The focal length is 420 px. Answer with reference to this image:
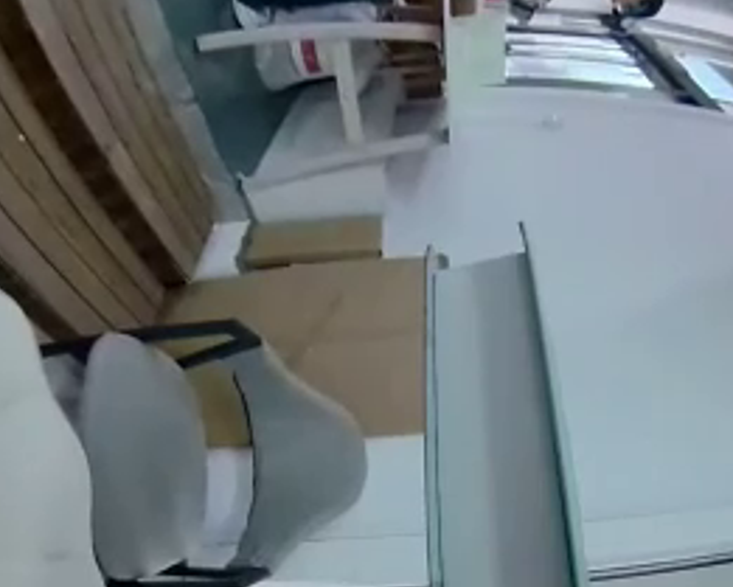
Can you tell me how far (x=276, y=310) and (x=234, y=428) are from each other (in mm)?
386

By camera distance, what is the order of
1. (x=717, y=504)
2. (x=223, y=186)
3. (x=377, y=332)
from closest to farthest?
(x=717, y=504) < (x=377, y=332) < (x=223, y=186)

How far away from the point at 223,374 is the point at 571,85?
320.6 centimetres

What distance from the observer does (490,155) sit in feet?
6.278

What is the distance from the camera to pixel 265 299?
144.3 centimetres

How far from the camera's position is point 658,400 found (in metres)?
0.936

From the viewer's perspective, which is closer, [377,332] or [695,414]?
[695,414]

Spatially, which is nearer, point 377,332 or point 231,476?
point 231,476

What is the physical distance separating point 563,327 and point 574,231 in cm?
47.0

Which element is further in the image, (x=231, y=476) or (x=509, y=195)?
(x=509, y=195)

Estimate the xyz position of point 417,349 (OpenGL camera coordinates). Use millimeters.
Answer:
(135, -151, -1192)

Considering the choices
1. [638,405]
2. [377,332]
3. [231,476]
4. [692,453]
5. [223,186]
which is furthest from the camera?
[223,186]

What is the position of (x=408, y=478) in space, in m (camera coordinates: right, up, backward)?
(0.084, -0.434, -0.957)

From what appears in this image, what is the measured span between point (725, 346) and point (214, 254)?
1713 millimetres

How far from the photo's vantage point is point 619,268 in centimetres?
130.4

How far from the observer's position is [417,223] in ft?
5.355

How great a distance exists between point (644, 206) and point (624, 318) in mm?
655

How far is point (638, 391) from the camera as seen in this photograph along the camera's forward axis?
38.08 inches

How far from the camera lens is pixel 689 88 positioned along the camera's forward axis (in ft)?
9.527

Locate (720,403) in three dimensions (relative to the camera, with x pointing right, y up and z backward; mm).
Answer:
(957, -236, -881)

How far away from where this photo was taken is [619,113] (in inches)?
84.04

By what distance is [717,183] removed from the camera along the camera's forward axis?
1593 mm

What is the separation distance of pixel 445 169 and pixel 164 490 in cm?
156.7
